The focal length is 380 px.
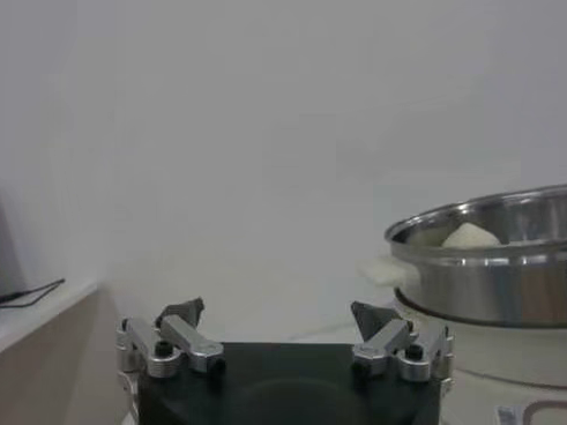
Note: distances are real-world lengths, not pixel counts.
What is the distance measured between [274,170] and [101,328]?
483 mm

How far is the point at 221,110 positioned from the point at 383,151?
1.053 feet

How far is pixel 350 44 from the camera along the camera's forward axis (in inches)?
28.05

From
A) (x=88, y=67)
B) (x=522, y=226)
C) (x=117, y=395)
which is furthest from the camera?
(x=117, y=395)

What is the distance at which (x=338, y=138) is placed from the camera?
73.1 centimetres

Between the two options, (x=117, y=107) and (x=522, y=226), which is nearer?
(x=522, y=226)

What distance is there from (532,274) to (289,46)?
0.57m

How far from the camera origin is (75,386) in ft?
2.55

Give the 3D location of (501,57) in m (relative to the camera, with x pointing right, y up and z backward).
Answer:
(0.402, 0.286, -0.718)

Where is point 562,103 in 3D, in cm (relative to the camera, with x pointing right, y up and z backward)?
(51.8, 20.3, -72.8)

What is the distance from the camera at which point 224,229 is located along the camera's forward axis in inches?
29.38

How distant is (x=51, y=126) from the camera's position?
0.72 metres

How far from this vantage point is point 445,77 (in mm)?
721

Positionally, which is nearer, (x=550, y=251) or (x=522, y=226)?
(x=550, y=251)

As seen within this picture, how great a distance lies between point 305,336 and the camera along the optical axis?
0.76m

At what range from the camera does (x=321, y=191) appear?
741 millimetres

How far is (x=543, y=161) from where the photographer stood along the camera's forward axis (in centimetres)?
73.7

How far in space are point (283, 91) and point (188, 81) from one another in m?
0.18

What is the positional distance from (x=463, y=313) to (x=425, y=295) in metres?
0.04

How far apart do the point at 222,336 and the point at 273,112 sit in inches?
17.98

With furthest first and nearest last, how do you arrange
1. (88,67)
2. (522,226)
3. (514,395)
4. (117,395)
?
(117,395) > (88,67) > (522,226) > (514,395)

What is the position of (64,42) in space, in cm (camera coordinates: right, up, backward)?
(-42.5, 32.9, -70.9)

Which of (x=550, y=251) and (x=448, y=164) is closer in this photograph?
(x=550, y=251)
